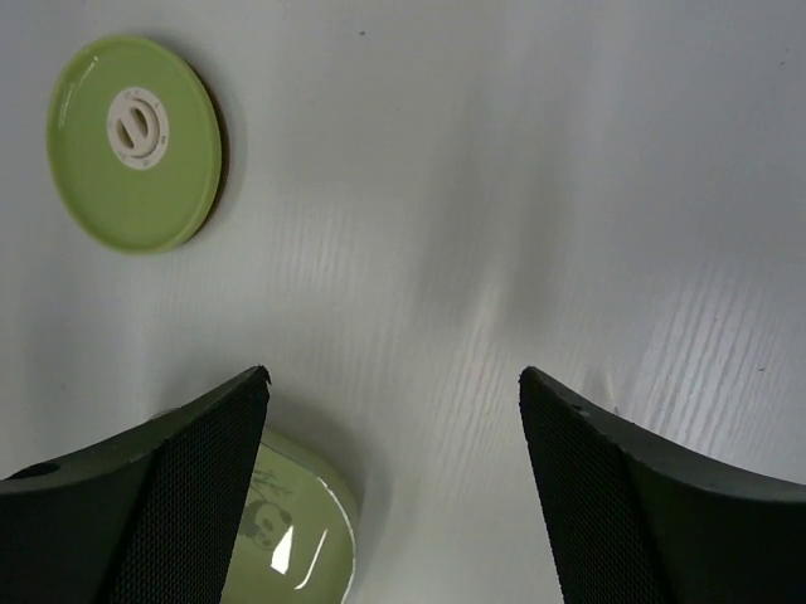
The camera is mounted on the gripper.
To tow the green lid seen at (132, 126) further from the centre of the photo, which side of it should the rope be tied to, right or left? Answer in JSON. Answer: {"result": "left"}
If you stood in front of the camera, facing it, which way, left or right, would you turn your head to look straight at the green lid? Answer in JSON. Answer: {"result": "right"}
